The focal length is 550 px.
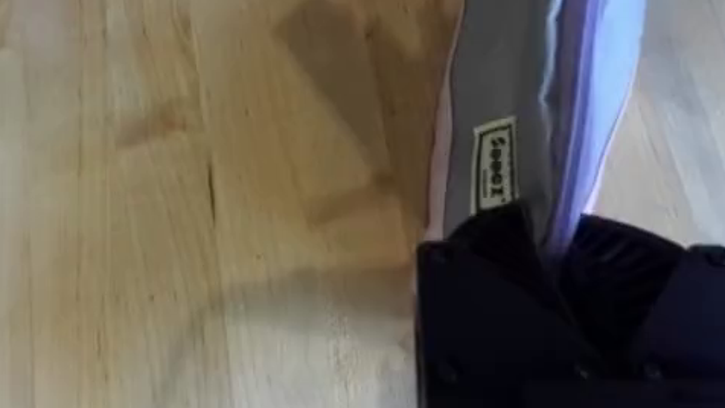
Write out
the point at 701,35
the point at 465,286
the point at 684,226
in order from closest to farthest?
the point at 465,286 → the point at 684,226 → the point at 701,35

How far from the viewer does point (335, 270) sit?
0.268 meters

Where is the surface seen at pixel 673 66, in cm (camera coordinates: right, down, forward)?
(16.0, -7.1, 27.2)

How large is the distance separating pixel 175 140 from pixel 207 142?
0.017 meters

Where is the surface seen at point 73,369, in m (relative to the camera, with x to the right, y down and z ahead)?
(-0.133, 0.077, 0.271)

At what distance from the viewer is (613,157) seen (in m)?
0.265

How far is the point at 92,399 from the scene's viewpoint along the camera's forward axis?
0.875ft

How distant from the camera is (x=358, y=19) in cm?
29.7

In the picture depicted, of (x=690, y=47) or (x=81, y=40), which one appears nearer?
(x=690, y=47)

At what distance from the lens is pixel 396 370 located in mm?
254

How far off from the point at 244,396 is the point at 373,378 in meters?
0.059

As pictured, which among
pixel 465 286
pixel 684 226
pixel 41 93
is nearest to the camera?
pixel 465 286

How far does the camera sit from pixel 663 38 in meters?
0.276

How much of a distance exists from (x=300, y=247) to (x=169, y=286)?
65 millimetres

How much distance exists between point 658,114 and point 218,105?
0.736 ft

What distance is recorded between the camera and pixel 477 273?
0.128 meters

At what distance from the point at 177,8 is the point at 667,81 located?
263 millimetres

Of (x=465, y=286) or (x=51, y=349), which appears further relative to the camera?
(x=51, y=349)

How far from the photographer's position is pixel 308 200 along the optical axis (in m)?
0.277

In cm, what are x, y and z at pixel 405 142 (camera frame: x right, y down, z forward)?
(2.2, -3.1, 27.8)

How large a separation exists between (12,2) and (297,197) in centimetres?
19.9

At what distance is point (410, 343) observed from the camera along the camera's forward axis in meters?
0.256
